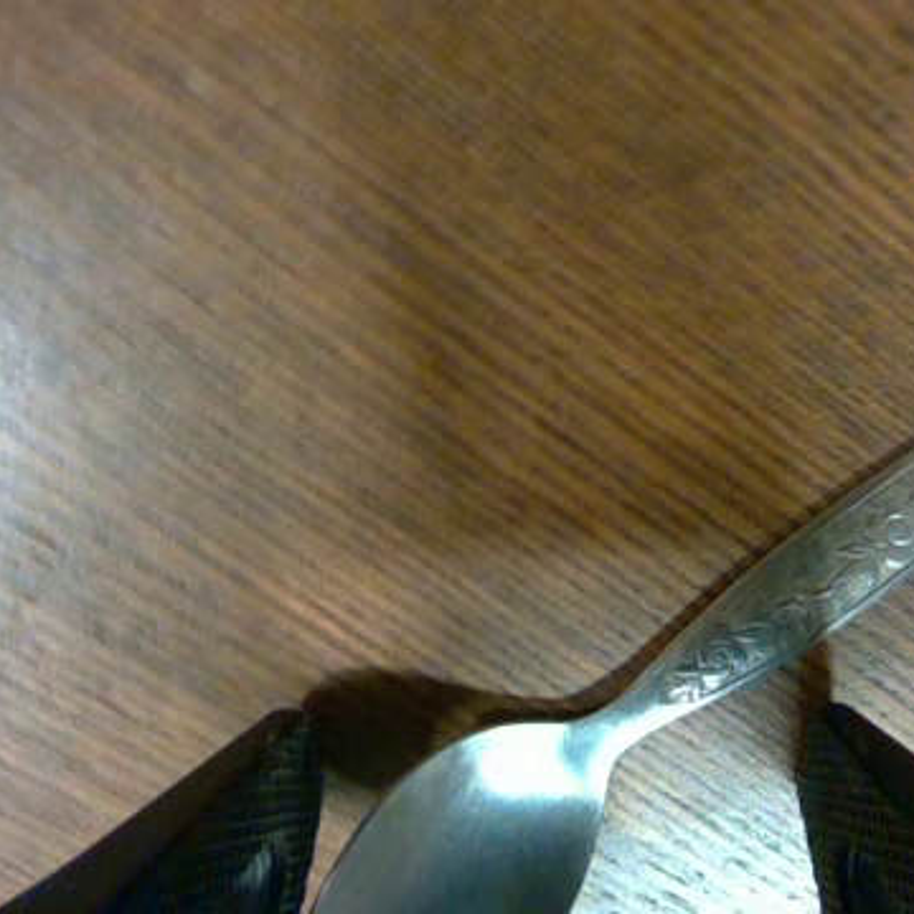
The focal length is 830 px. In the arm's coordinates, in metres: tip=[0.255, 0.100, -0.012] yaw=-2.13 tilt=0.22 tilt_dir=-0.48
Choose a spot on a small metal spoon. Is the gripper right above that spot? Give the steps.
Small metal spoon: pixel (476, 839)
Going straight down, the gripper lands at: (558, 750)
Error right in the picture ≈ -0.009 m
Error up in the picture ≈ -0.009 m
Picture right, in the arm's axes = (cos(yaw), sin(yaw)) = (cos(-2.13), sin(-2.13)) = (-0.531, -0.848)
Picture up, in the arm's axes = (-sin(yaw), cos(yaw)) = (0.848, -0.531)
Move = error right × picture right + error up × picture up = -0.009 × (-0.531, -0.848) + (-0.009) × (0.848, -0.531) = (-0.003, 0.012) m
Goal = tip + move = (0.255, 0.100) + (-0.003, 0.012) = (0.252, 0.112) m
Length of the move = √((-0.003)² + 0.012²) = 0.012 m
Lined up (within 0.02 m)? 0.012 < 0.02, so yes
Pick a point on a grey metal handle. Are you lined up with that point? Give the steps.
Grey metal handle: pixel (900, 519)
Going straight down, the gripper lands at: (558, 750)
Error right in the picture ≈ 0.037 m
Error up in the picture ≈ 0.028 m
Picture right, in the arm's axes = (cos(yaw), sin(yaw)) = (cos(-2.13), sin(-2.13)) = (-0.531, -0.848)
Picture up, in the arm's axes = (-sin(yaw), cos(yaw)) = (0.848, -0.531)
Move = error right × picture right + error up × picture up = 0.037 × (-0.531, -0.848) + 0.028 × (0.848, -0.531) = (0.004, -0.046) m
Goal = tip + move = (0.255, 0.100) + (0.004, -0.046) = (0.259, 0.054) m
Length of the move = √(0.004² + (-0.046)²) = 0.046 m
Lined up (within 0.02 m)? 0.046 ≥ 0.02, so no
